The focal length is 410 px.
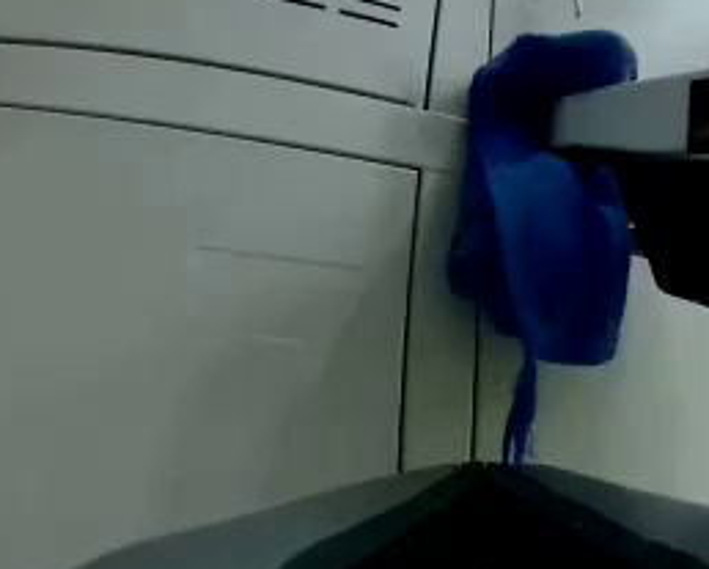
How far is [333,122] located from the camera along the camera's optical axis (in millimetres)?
173

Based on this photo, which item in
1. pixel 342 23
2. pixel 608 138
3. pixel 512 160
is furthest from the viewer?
pixel 342 23

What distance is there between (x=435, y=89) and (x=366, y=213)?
7.1 cm

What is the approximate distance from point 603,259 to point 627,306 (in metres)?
0.066

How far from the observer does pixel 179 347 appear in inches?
6.15

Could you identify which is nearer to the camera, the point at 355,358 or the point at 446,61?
the point at 355,358

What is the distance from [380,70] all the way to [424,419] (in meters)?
0.154

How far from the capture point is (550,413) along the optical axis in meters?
0.170

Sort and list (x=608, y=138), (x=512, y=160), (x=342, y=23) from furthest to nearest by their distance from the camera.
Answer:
(x=342, y=23), (x=512, y=160), (x=608, y=138)

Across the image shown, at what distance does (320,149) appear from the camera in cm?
17.1

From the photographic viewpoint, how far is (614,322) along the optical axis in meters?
0.142

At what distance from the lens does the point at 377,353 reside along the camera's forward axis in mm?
164

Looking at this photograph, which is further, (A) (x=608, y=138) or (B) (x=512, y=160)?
(B) (x=512, y=160)

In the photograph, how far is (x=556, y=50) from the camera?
0.470ft

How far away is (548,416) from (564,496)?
0.104 m

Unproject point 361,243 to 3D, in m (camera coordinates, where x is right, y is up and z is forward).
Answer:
(0.002, 0.016, 0.168)

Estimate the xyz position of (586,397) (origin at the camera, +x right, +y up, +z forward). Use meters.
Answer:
(0.106, -0.057, 0.173)

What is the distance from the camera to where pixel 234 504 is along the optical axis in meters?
0.152

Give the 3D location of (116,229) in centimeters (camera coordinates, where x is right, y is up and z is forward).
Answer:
(-9.1, 1.9, 15.8)

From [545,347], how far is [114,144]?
188 mm

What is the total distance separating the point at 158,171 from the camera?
162 millimetres

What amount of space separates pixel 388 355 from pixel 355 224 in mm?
54
